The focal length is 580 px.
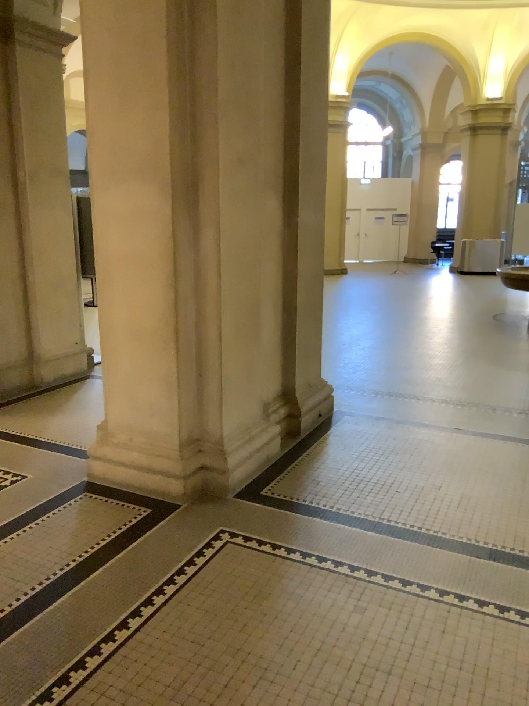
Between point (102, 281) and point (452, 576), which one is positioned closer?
point (452, 576)

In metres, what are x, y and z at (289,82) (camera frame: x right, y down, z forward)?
(0.17, -1.77, 3.94)

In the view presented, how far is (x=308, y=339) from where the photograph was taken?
455 cm

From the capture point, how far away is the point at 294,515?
123 inches

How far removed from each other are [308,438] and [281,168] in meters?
1.92

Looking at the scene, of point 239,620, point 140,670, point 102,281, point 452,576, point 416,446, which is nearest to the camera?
point 140,670

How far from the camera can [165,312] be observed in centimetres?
325

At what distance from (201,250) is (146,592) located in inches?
70.5

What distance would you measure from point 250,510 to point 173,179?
1.85m

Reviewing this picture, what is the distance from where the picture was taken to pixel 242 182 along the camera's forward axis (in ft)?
11.3

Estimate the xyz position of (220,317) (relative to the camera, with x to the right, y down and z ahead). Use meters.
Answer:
(-0.25, -0.16, 3.39)

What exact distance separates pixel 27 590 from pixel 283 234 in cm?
275

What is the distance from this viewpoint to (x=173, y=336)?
10.8 ft

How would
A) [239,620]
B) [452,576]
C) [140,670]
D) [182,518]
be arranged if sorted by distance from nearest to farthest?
[140,670] < [239,620] < [452,576] < [182,518]

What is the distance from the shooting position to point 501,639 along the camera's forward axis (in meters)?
2.21

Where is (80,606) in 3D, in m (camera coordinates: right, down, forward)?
(-0.75, 1.07, 2.39)

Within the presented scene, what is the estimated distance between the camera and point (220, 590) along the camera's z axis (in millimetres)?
2490

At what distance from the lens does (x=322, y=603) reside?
7.89ft

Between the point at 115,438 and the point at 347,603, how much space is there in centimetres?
177

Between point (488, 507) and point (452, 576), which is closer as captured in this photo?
point (452, 576)

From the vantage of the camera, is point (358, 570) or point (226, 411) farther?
point (226, 411)

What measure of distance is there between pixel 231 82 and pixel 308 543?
2.45 meters

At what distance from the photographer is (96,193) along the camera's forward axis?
3.28 meters
